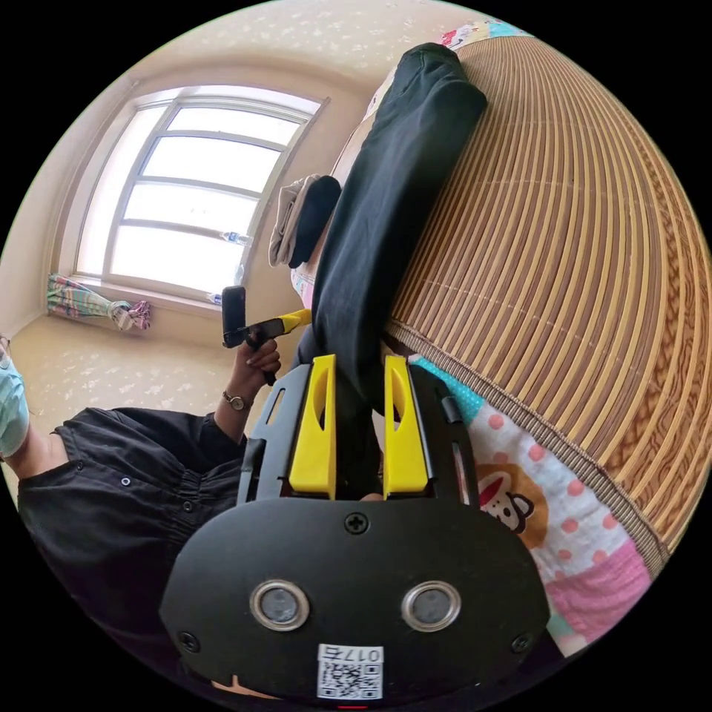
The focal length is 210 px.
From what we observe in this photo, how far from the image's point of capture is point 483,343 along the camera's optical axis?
0.11 m

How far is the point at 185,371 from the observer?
1119 millimetres

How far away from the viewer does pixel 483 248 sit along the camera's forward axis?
0.373ft

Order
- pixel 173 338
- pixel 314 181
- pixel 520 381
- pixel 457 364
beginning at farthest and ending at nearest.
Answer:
pixel 173 338
pixel 314 181
pixel 457 364
pixel 520 381

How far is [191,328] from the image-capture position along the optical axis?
136.2 centimetres

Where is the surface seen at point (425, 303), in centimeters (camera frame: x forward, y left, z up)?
(15.2, -5.6, 4.5)

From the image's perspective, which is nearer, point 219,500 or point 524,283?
point 524,283

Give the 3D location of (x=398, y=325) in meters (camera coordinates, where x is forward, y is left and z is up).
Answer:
(0.170, -0.039, 0.030)

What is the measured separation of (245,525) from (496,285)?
0.531ft

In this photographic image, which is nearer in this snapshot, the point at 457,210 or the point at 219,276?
the point at 457,210

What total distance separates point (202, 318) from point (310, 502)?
1794 millimetres

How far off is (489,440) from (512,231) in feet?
0.43

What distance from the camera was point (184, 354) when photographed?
1.26 meters

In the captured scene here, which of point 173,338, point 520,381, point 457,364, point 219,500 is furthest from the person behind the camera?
point 173,338

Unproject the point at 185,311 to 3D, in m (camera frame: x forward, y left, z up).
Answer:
(1.288, 1.292, 0.395)

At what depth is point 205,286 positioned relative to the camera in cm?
138.8

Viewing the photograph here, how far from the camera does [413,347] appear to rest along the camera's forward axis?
154 millimetres

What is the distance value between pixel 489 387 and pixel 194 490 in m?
0.38

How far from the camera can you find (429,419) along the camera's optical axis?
0.259 feet

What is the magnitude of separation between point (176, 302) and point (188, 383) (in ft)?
2.29

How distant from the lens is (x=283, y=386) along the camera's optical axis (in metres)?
0.10

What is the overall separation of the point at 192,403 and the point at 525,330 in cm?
129.7

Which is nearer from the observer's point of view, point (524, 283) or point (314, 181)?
point (524, 283)
